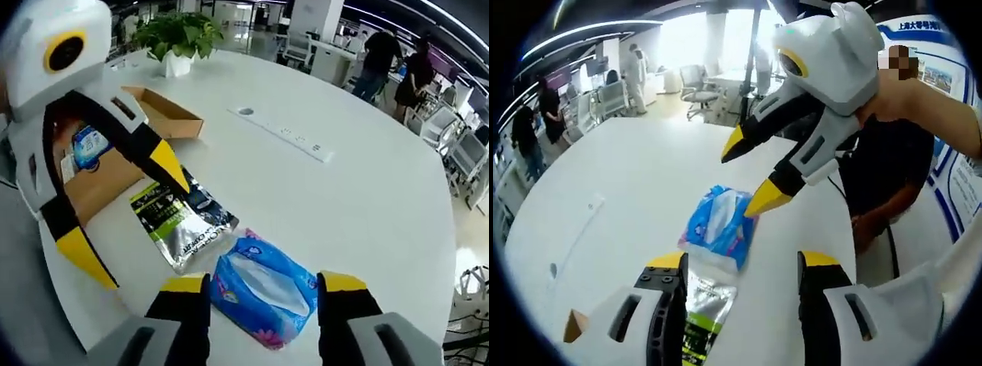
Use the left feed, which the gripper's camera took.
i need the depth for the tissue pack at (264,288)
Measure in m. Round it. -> Around 0.17 m.
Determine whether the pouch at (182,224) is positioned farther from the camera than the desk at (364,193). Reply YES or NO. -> NO.
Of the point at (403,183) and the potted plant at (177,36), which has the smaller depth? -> The point at (403,183).
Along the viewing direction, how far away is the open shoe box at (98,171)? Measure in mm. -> The open shoe box at (98,171) sits about 241 mm away.
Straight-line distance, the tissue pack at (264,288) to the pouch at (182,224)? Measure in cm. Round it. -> Around 16 cm.
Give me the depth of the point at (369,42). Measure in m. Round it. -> Depth: 1.59 m.
